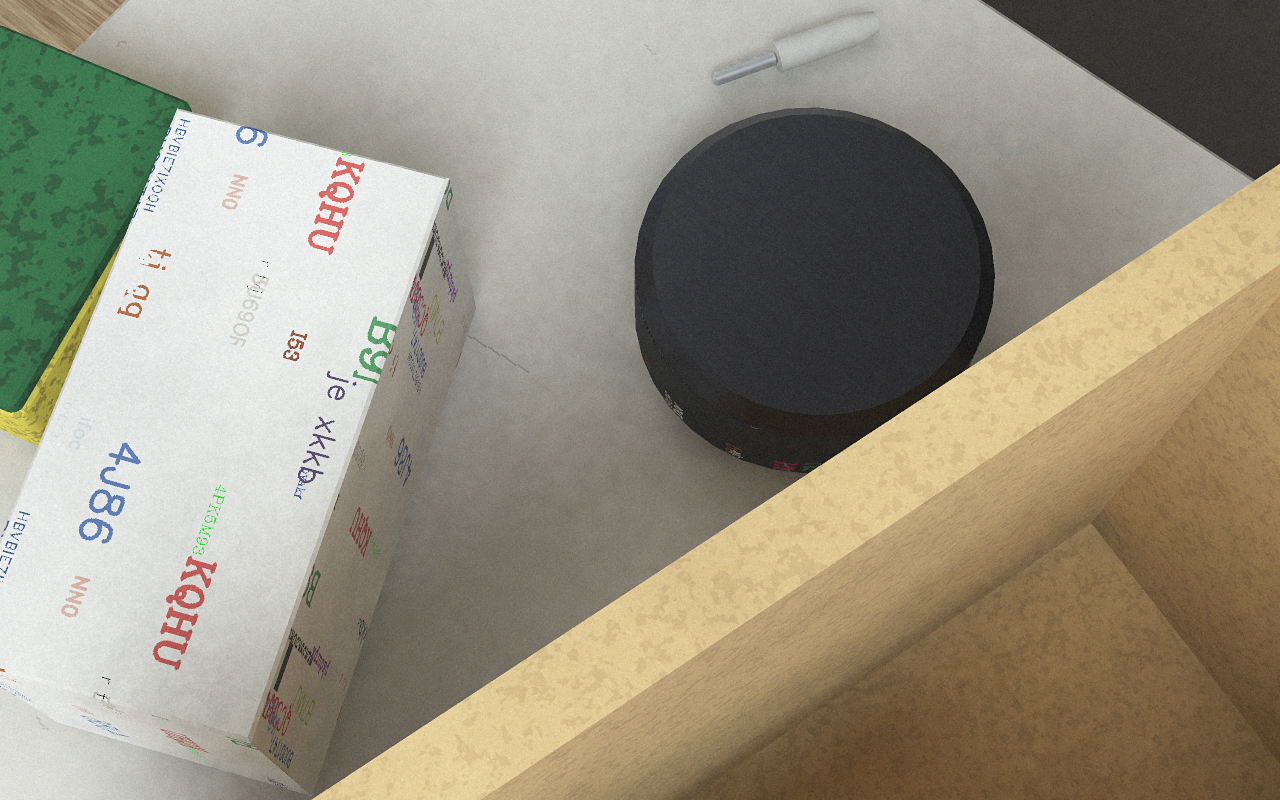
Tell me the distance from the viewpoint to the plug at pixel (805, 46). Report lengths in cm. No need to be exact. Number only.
49

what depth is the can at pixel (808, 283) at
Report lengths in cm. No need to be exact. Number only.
44

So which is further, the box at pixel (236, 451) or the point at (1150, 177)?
point at (1150, 177)

